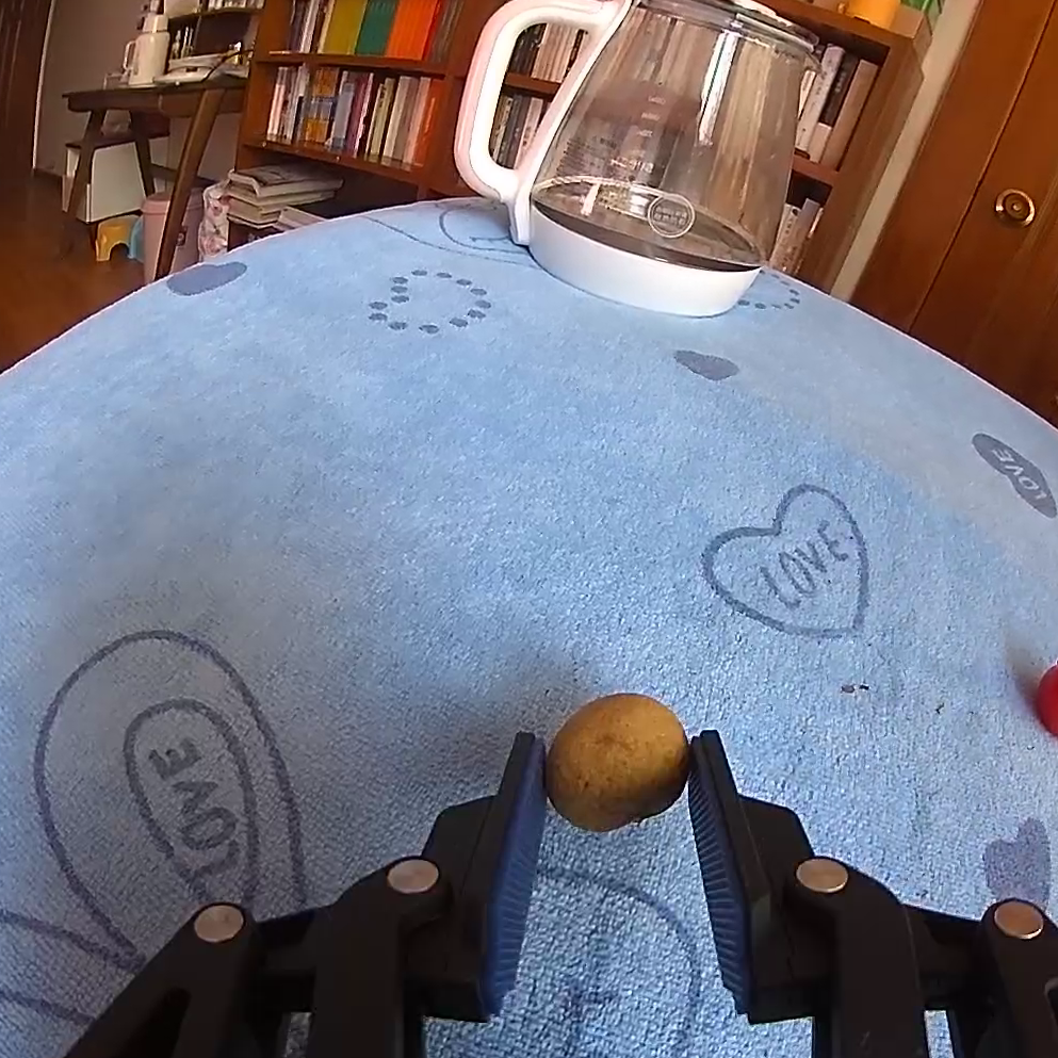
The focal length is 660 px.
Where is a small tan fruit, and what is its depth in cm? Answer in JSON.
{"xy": [617, 759], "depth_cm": 11.4}
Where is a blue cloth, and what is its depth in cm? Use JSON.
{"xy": [303, 519], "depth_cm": 16.4}
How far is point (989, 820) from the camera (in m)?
0.162
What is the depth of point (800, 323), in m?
0.392
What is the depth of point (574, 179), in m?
0.313
